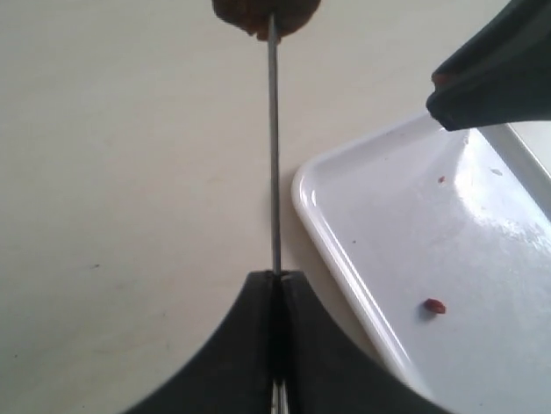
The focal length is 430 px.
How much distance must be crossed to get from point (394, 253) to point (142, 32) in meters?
0.247

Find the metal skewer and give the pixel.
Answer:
(274, 146)

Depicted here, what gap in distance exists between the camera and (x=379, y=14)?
38.4 cm

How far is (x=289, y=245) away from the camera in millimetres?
282

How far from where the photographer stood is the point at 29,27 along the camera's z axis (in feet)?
1.016

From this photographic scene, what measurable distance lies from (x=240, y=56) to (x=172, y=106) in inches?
2.84

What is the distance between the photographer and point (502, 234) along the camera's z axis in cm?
31.3

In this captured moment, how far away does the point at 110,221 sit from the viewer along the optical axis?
0.266 metres

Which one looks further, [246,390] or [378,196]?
[378,196]

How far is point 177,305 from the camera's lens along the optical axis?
0.838ft

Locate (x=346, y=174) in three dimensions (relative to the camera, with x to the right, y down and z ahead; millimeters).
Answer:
(50, -23, 307)

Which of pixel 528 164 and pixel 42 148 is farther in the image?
pixel 528 164

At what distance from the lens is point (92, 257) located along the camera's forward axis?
0.256 m

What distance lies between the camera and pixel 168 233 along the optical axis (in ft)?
0.887

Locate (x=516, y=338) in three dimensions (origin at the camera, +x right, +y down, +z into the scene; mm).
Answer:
(155, 84, 285)

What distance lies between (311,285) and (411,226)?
0.084 meters

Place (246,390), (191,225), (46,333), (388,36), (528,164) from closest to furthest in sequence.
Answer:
(246,390) → (46,333) → (191,225) → (528,164) → (388,36)

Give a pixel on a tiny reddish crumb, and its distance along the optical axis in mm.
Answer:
(433, 304), 278 mm

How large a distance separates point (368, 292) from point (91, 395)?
6.57 inches
